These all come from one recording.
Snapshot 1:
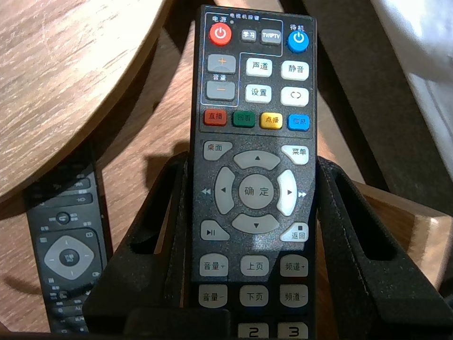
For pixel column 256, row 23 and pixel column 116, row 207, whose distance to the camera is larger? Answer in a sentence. Pixel column 116, row 207 is more distant.
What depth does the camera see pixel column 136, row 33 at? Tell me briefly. Looks like 118 millimetres.
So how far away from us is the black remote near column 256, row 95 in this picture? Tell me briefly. Maybe 91 millimetres.
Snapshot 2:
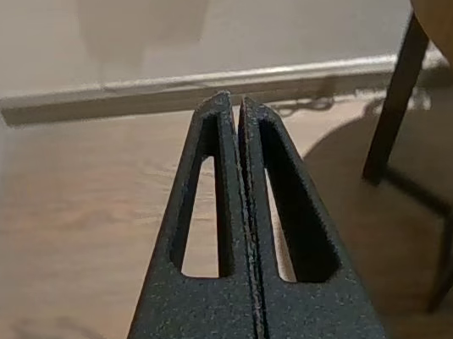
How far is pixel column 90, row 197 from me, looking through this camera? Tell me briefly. Estimated at 1021 millimetres.
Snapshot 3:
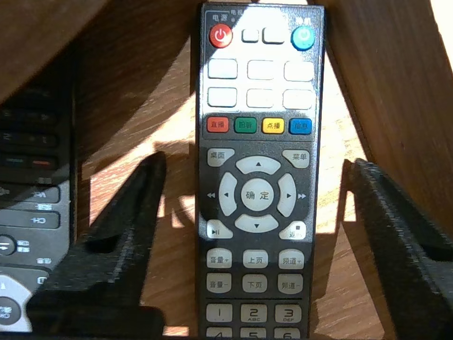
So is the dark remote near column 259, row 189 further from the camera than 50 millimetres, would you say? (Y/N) Y
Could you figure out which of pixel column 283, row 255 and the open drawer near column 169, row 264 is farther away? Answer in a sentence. The open drawer near column 169, row 264 is farther.
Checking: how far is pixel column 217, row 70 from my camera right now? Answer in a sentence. I'd say 84 millimetres.
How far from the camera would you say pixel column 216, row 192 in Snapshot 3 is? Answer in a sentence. The depth is 87 millimetres.
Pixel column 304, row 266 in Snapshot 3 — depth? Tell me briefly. Approximately 90 millimetres.
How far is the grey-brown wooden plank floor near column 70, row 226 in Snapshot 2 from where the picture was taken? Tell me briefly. 993 millimetres or so.
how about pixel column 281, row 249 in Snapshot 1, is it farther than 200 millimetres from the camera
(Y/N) N
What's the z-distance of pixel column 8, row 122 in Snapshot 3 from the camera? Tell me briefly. About 119 millimetres from the camera.
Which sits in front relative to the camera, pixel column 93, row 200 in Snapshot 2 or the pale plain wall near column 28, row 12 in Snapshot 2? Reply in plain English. Closer: the pale plain wall near column 28, row 12 in Snapshot 2
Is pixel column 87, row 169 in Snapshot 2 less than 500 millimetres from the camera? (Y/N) N
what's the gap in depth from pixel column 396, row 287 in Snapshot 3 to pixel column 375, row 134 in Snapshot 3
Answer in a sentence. Pixel column 375, row 134 in Snapshot 3 sits 56 millimetres further back.
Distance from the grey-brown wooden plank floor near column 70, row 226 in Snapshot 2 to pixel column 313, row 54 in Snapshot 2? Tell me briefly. Around 539 millimetres, point to point.
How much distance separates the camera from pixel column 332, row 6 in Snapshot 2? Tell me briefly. Depth: 901 millimetres.
